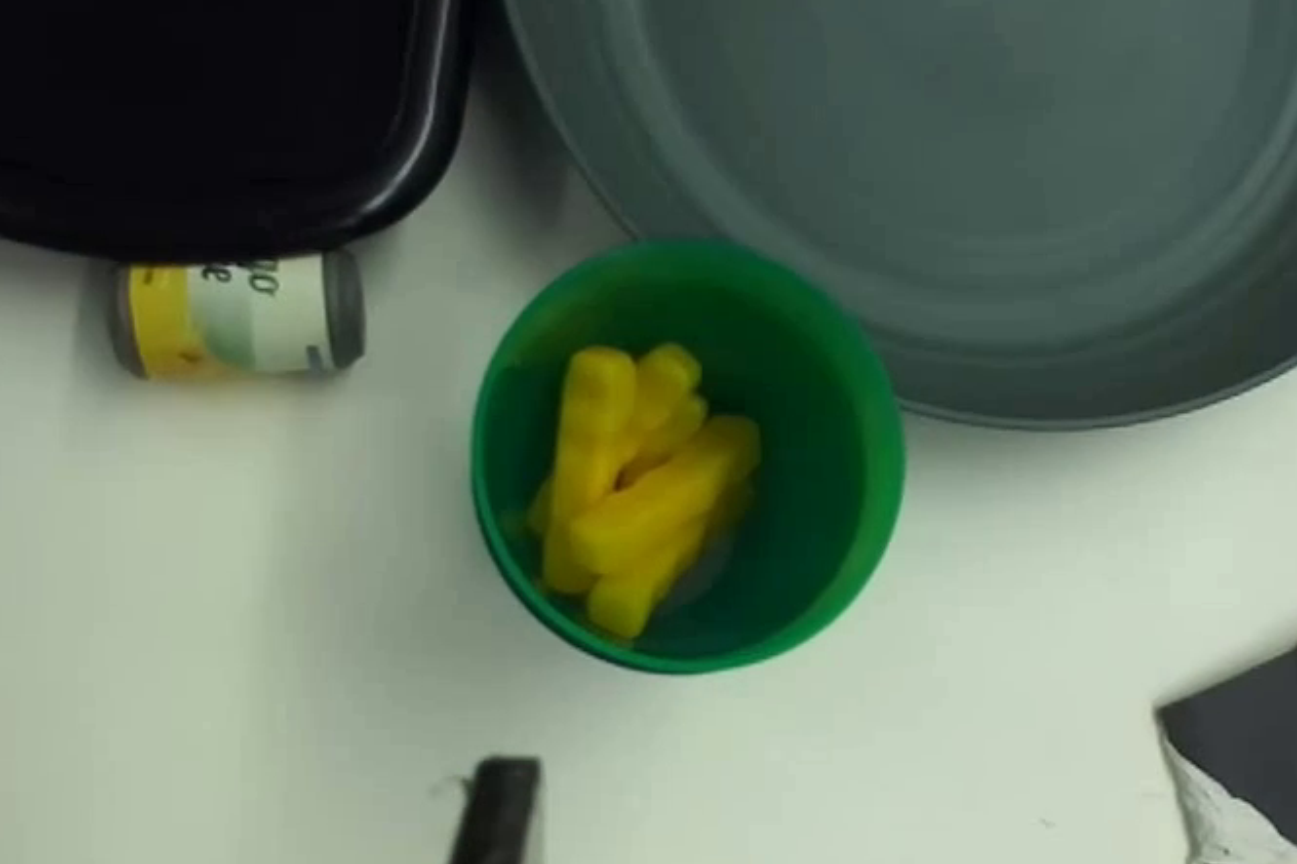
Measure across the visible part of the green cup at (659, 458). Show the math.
Physical size: about 7.9 cm
Opposite edges: (472, 458), (903, 458)
Size in the image = 903 - 472 = 431 px
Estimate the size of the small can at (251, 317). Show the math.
Physical size: about 5.4 cm
Opposite edges: (113, 328), (364, 309)
Size in the image = sqrt((364 - 113)^2 + (328 - 309)^2) = 252 px
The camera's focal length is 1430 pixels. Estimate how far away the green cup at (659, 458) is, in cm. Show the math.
Depth = focal length * physical size / size in the image = 1430 * 7.9 / 431 = 26.2 cm
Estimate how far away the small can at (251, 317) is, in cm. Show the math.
Depth = focal length * physical size / size in the image = 1430 * 5.4 / 252 = 30.6 cm
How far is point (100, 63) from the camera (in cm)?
33.3
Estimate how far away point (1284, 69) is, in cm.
36.4
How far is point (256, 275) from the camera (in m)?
0.31
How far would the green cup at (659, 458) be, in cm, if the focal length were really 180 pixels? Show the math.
Depth = focal length * physical size / size in the image = 180 * 7.9 / 431 = 3.3 cm
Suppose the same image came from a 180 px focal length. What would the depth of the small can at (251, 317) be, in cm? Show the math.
Depth = focal length * physical size / size in the image = 180 * 5.4 / 252 = 3.9 cm
